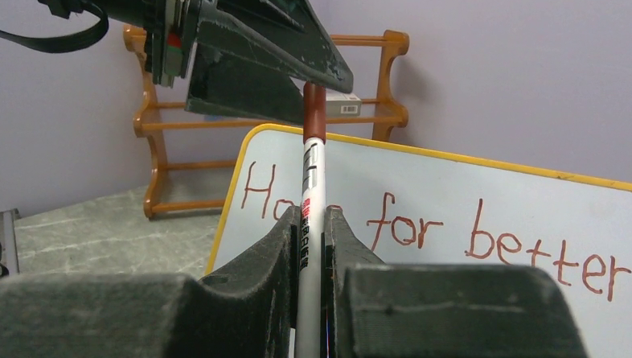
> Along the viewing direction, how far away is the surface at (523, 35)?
55.6 cm
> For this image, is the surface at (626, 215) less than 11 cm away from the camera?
No
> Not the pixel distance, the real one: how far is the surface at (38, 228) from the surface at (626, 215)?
77.0 cm
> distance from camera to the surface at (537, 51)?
54.5 cm
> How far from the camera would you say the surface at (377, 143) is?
30.7 cm
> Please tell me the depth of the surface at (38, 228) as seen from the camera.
59.1 cm
